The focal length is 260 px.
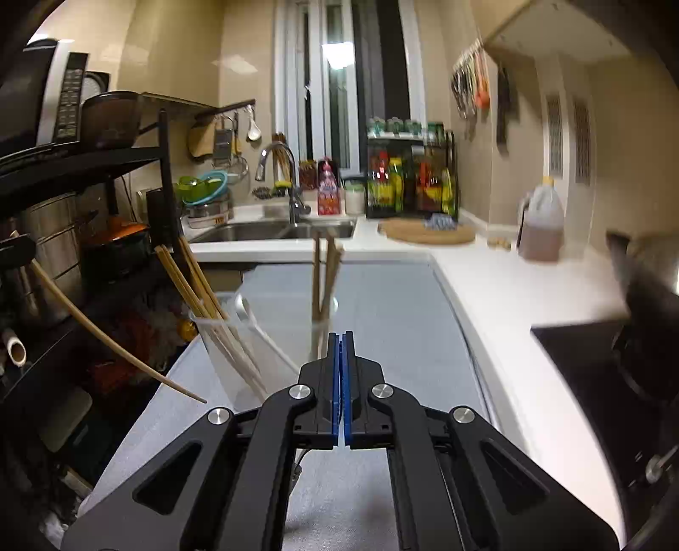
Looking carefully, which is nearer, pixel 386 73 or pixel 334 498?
pixel 334 498

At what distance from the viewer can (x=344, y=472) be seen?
0.721 feet

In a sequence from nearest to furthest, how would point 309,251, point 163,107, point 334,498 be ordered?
point 334,498 < point 309,251 < point 163,107

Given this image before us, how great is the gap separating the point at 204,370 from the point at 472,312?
45.7cm

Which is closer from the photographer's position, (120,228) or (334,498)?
(334,498)

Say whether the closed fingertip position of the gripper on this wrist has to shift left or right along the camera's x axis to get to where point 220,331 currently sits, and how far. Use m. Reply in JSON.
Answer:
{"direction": "left", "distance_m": 0.123}

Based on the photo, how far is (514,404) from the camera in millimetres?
216

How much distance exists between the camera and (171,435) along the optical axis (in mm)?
240

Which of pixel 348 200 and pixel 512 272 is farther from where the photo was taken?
pixel 348 200

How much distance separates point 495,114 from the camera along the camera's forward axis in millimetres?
589

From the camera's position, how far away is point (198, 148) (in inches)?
45.64

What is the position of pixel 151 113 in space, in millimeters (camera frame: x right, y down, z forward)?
(-896, -782, 806)

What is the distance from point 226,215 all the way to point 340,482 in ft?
4.24

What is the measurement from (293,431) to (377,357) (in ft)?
1.13

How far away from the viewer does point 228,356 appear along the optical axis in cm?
25.9

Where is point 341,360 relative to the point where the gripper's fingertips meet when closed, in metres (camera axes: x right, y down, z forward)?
(0.000, -0.002, -0.025)

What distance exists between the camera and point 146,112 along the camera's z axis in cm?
76.5

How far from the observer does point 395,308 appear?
0.52 meters

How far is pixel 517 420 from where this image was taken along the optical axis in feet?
0.65

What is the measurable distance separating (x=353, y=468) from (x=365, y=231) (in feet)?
2.59

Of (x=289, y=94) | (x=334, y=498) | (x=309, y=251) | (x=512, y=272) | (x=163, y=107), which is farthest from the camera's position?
(x=289, y=94)

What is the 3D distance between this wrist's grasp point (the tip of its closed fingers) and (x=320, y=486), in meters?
0.20

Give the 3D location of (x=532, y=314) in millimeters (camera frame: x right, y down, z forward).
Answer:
(347, 67, 371)

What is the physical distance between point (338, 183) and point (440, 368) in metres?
1.03

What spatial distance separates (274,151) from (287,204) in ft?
1.07

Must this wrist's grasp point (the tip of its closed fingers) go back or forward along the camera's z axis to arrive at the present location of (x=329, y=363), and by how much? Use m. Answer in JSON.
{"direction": "back", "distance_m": 0.031}

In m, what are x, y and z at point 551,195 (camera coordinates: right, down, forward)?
(0.596, -0.231, 0.523)
